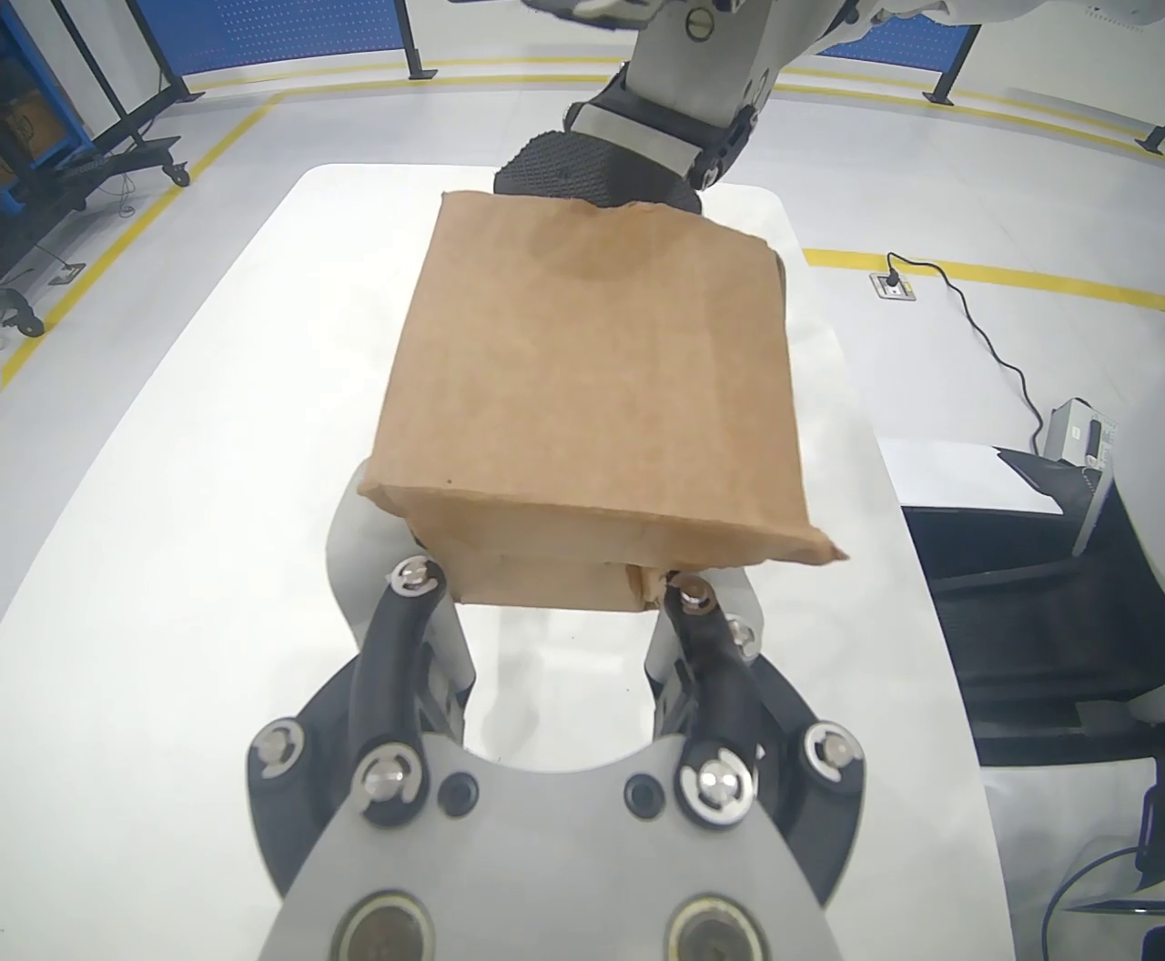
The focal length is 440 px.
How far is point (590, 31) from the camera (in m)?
2.145
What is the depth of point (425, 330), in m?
0.081
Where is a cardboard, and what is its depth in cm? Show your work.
Pixel: (588, 421)
Edges: (387, 391), (795, 419)
Size in pixels = √((795 - 387)² + (419 - 391)²) = 409 px
Real size ≈ 7.3 cm
Distance = focal length · real size / size in pixels = 440 · 7.3 / 409 = 7.9 cm
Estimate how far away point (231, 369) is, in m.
0.358
